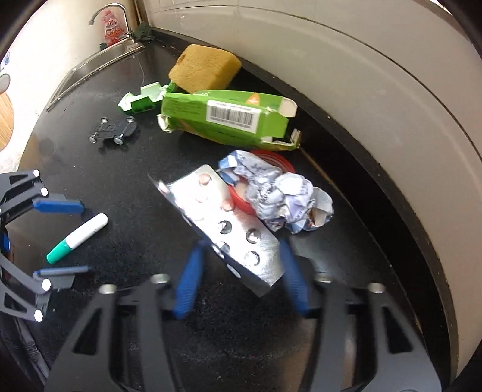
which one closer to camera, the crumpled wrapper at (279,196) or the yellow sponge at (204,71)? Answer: crumpled wrapper
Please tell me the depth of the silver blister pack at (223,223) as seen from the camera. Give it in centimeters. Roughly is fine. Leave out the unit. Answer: 13
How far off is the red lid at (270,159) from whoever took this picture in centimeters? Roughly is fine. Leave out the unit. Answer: 14
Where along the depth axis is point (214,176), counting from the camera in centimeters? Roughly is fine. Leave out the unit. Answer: 15
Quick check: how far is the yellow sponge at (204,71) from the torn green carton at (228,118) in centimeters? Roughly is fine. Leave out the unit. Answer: 10
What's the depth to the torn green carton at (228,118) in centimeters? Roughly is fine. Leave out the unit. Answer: 12
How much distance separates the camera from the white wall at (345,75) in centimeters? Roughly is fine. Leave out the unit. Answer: 10
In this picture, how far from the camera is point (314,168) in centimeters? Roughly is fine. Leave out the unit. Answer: 16
